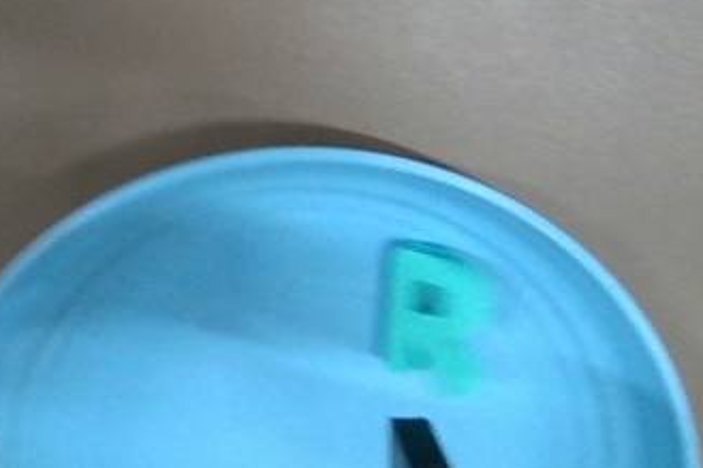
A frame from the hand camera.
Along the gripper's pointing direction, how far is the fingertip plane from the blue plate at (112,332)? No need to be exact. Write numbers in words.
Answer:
Six centimetres.
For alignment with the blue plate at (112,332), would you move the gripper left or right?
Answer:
Left.
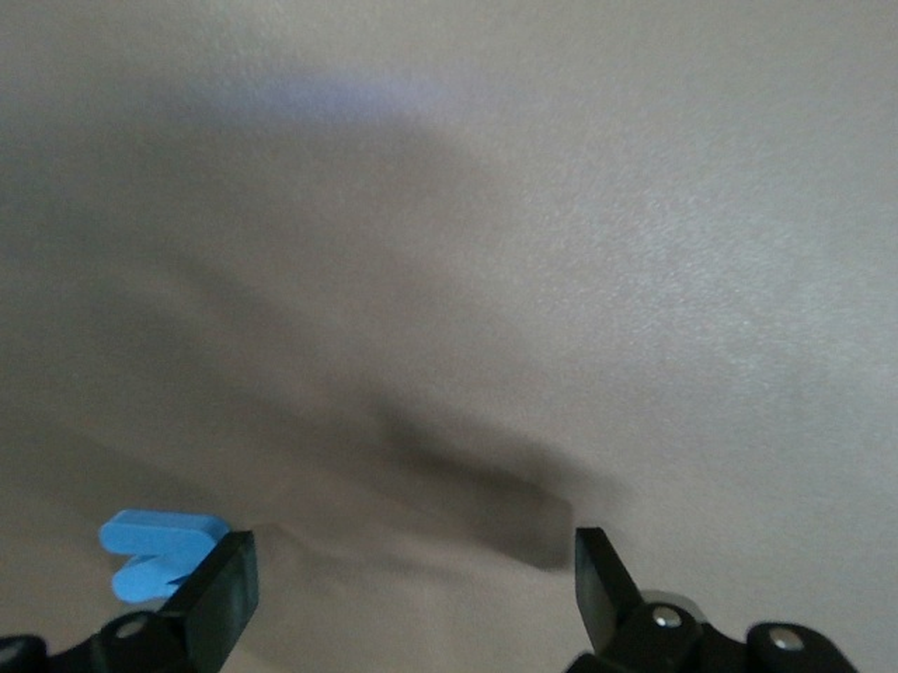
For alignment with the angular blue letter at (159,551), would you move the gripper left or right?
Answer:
Left.
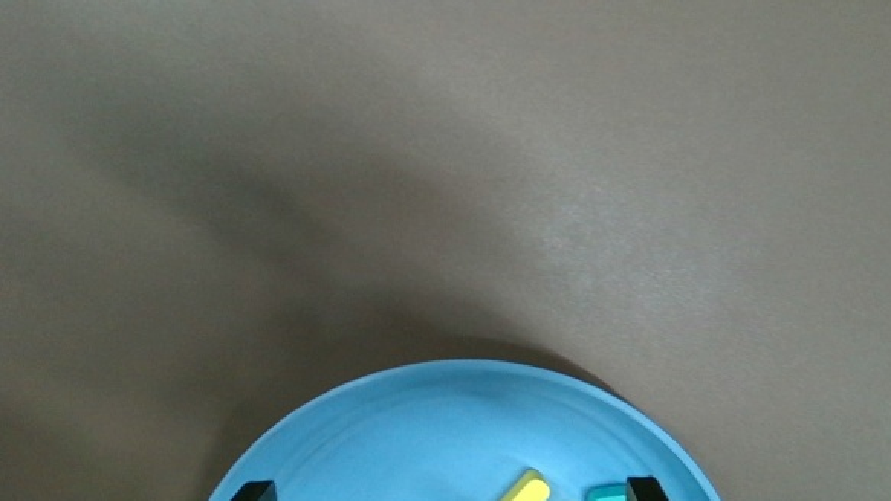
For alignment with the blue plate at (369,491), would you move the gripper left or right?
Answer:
Left.
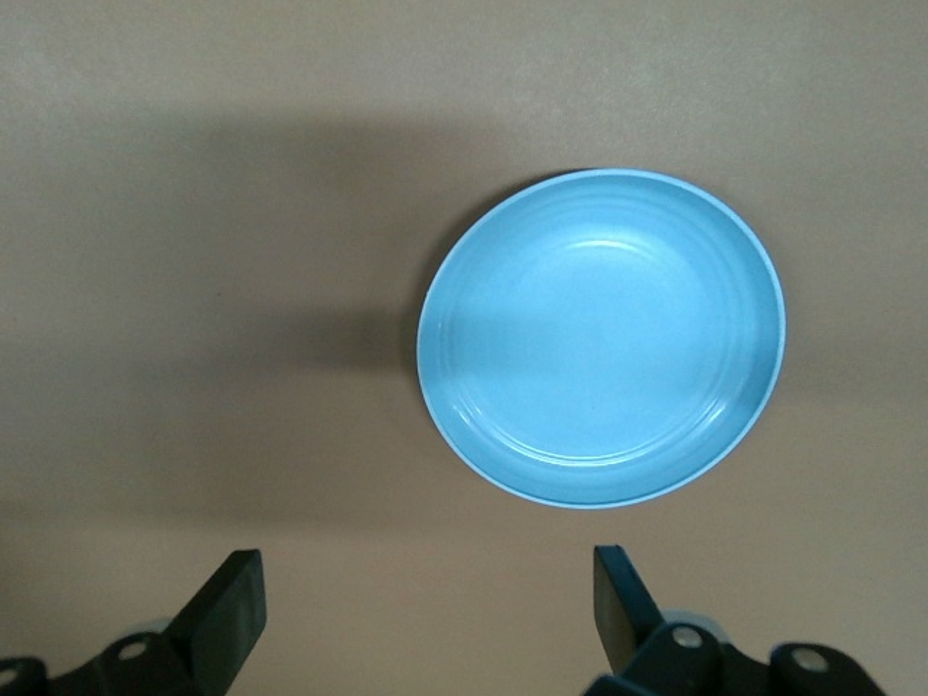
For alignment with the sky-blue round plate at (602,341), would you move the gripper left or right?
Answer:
Right.
